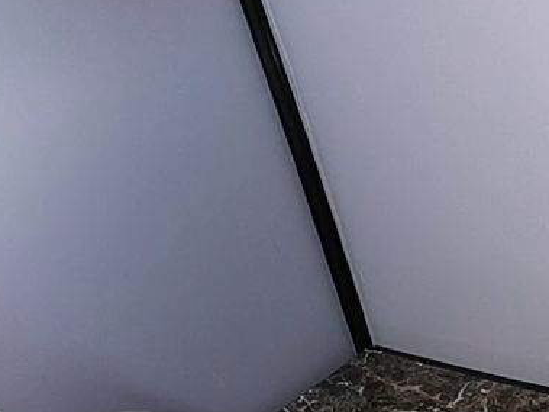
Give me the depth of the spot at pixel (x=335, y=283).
103.3 cm.
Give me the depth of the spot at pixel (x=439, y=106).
69.2 cm.
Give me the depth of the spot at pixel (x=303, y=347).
98.7 cm.
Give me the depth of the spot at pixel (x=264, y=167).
95.2 cm.
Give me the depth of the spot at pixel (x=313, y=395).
90.4 cm.
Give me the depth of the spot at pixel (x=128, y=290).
79.9 cm.
